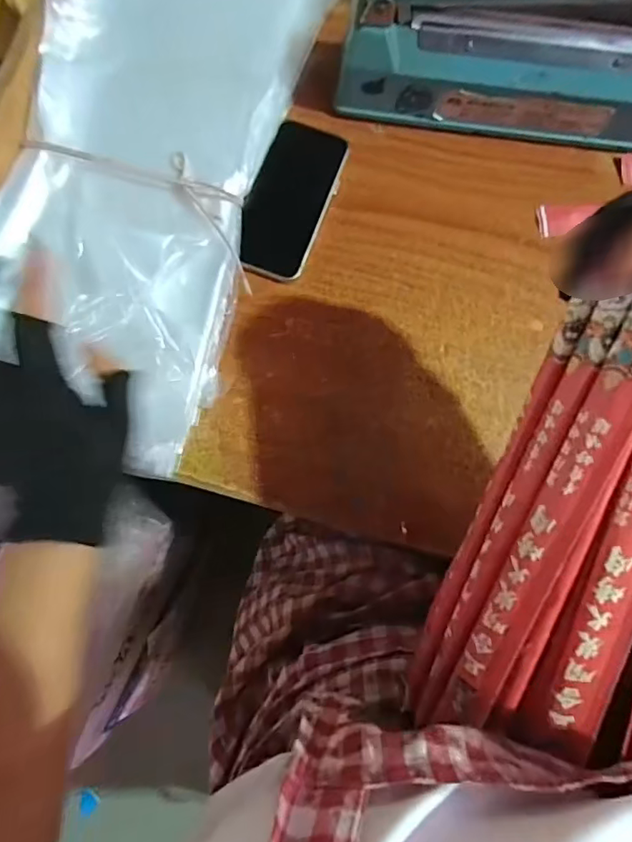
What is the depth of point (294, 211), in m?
0.48
